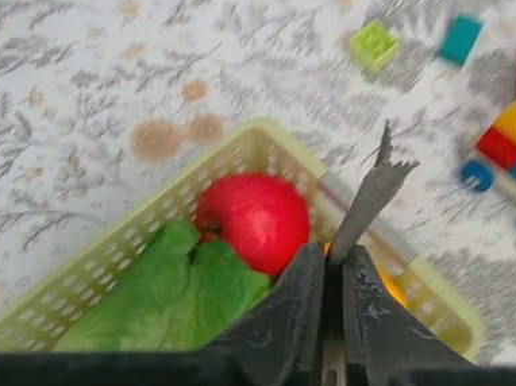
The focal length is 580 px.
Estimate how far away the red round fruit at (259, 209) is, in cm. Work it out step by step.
Actual span ≈ 5.6 cm
Endpoints: (235, 250), (279, 177)
Span in the image = √((279 − 235)² + (250 − 177)²) = 85 px
Depth = focal length × actual span ÷ span in the image = 580 × 5.6 ÷ 85 = 38.2 cm
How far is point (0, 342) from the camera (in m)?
0.335
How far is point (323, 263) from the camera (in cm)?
12.6
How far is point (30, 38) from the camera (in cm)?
49.8
